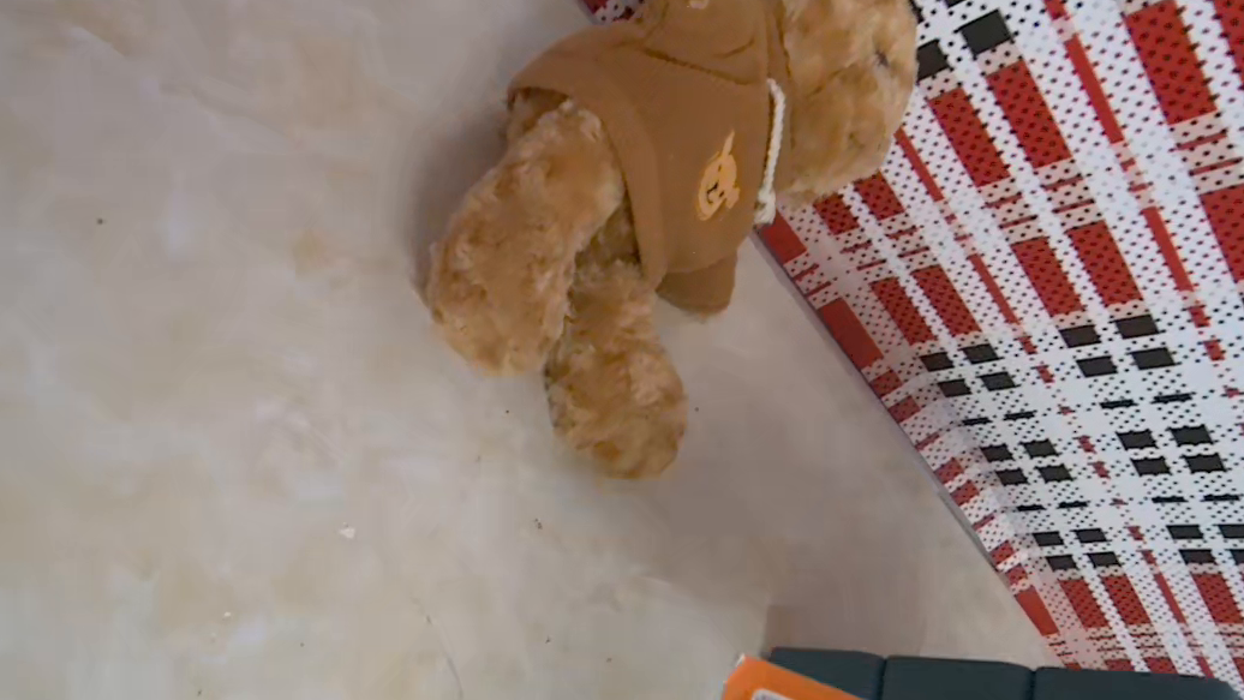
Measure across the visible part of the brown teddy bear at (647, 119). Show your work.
Actual size ≈ 14.0 cm
Edges: (548, 49), (776, 209)
Size in pixels = √((776 − 548)² + (209 − 49)²) = 279 px
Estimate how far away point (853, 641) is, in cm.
56.7
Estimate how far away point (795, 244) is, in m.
0.60
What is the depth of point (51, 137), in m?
0.29
